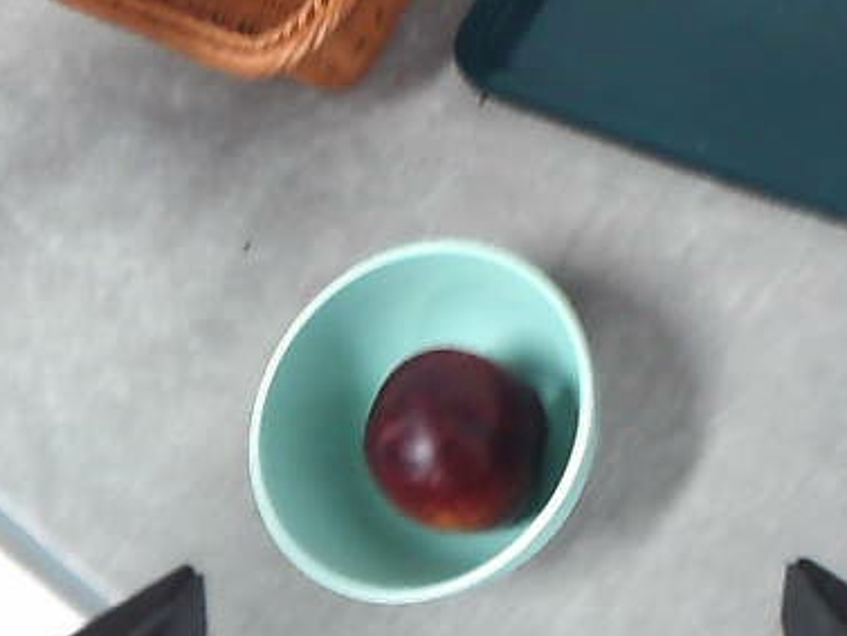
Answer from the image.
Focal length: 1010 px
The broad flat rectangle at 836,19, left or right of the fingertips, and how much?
12.5 centimetres right
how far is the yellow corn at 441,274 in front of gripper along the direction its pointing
There isn't a yellow corn in this view.
